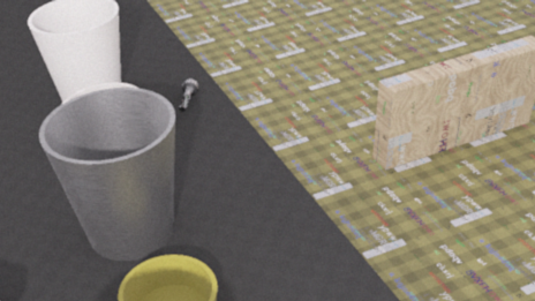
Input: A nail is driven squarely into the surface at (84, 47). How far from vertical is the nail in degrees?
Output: 82°
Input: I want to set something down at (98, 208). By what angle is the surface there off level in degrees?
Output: 82°
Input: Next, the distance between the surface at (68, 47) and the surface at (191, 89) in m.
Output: 0.113 m
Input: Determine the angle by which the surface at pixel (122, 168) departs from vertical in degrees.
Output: 8°
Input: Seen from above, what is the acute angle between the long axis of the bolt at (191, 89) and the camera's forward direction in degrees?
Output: 8°
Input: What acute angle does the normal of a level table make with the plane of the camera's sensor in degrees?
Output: 36°
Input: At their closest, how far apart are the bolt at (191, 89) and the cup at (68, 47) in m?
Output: 0.056 m
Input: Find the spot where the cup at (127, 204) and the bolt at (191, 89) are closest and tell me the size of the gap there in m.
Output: 0.115 m
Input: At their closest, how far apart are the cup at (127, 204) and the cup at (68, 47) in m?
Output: 0.116 m
